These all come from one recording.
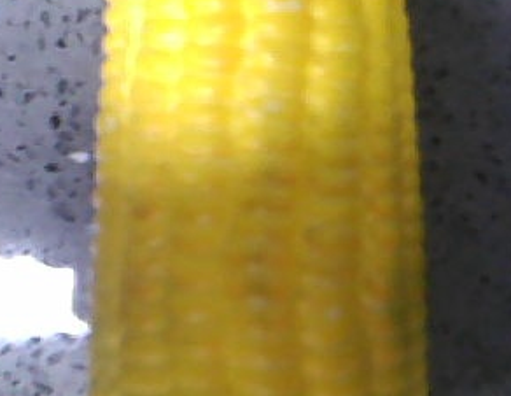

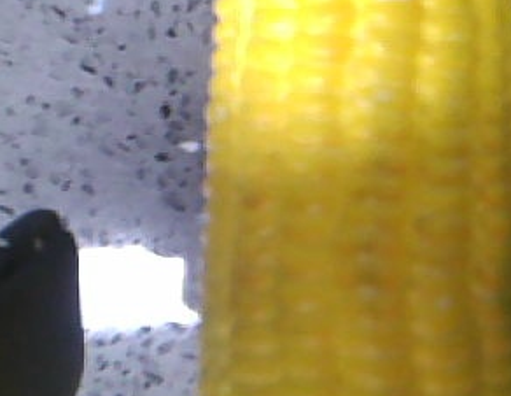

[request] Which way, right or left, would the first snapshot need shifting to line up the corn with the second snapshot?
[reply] Right.
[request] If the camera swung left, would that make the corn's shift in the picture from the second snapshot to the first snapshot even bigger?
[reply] No.
